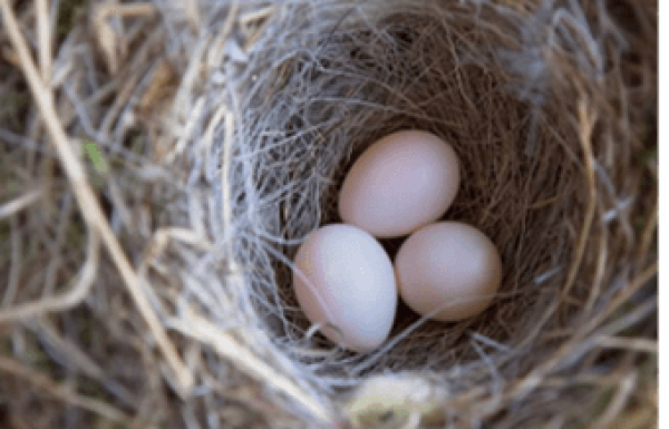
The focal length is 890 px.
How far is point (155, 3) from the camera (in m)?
0.104
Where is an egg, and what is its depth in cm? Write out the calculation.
Position in the image: (346, 285)
Edges: (321, 227), (372, 349)
Size in pixels = sqrt((372 - 321)^2 + (349 - 227)^2) = 132 px
Actual size ≈ 1.8 cm
Depth = focal length * actual size / size in pixels = 890 * 1.8 / 132 = 12.1 cm
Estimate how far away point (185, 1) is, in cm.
10.6
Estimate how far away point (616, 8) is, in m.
0.105
